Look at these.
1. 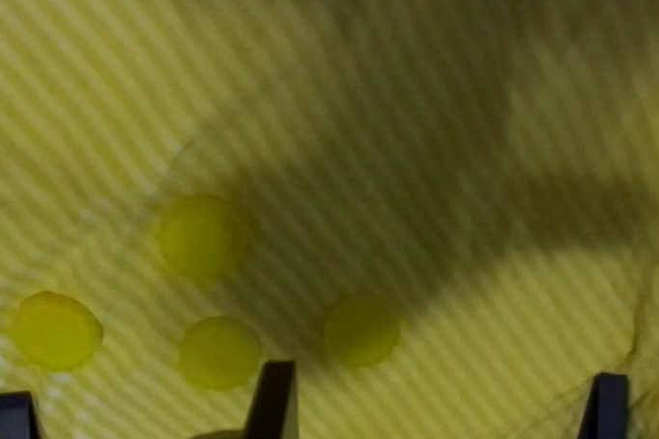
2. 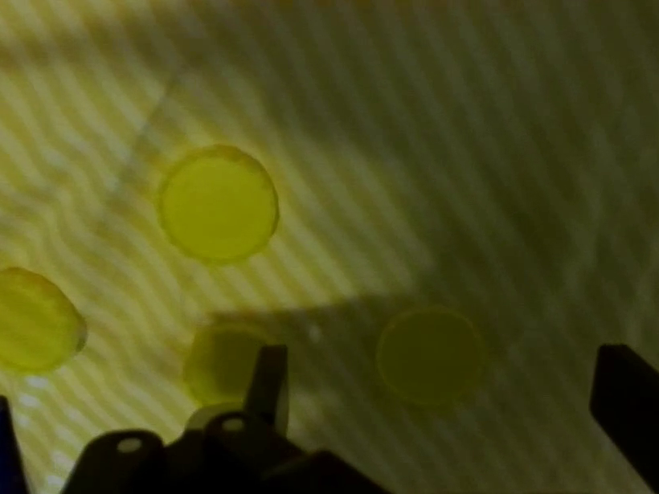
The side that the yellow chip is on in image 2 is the left.
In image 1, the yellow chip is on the left.
